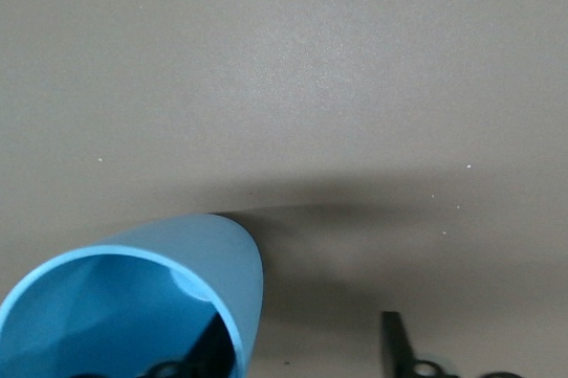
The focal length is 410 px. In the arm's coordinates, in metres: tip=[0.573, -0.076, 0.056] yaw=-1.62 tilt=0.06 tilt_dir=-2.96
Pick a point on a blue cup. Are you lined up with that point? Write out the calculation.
Blue cup: pixel (121, 305)
Where the gripper would land: (312, 274)
Offset right in the picture ≈ -0.086 m
Offset up in the picture ≈ 0.003 m
Picture right, in the arm's axes = (cos(yaw), sin(yaw)) = (cos(-1.62), sin(-1.62)) = (-0.049, -0.999)
Picture up, in the arm's axes = (-sin(yaw), cos(yaw)) = (0.999, -0.049)
Move = offset right × picture right + offset up × picture up = -0.086 × (-0.049, -0.999) + 0.003 × (0.999, -0.049) = (0.007, 0.086) m
Target = tip + move = (0.573, -0.076) + (0.007, 0.086) = (0.580, 0.010) m
Distance to move = √(0.007² + 0.086²) = 0.086 m
Lined up (within 0.02 m)? 0.086 ≥ 0.02, so no
